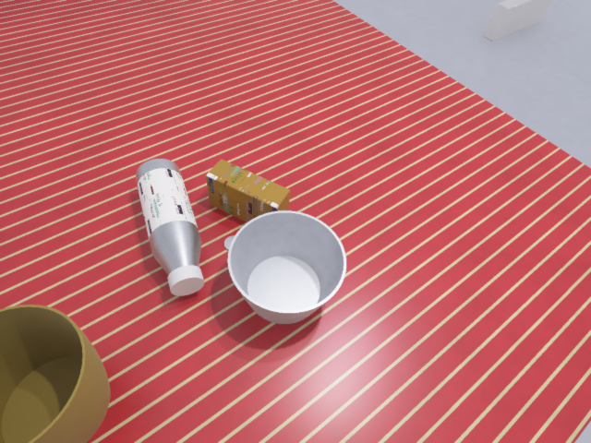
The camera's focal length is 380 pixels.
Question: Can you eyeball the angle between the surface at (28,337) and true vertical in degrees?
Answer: 6 degrees

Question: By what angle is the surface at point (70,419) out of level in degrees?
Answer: 88 degrees

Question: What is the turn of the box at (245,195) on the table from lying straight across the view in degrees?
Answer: 28 degrees

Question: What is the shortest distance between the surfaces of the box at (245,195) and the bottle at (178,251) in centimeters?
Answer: 2.2 cm

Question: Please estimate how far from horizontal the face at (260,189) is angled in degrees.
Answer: 0 degrees

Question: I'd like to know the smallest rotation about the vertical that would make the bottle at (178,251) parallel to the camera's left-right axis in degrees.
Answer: 68 degrees

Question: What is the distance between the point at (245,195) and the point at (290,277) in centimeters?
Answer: 9.4 cm

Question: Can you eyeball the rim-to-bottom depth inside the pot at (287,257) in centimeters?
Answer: 5.6 cm

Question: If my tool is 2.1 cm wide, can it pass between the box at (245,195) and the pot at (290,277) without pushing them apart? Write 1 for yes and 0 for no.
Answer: 0

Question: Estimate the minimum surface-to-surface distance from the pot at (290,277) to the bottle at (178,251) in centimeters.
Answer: 3.0 cm

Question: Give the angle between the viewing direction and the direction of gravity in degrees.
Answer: 37 degrees

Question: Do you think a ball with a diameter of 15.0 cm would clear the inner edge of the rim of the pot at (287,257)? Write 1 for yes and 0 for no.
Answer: 0

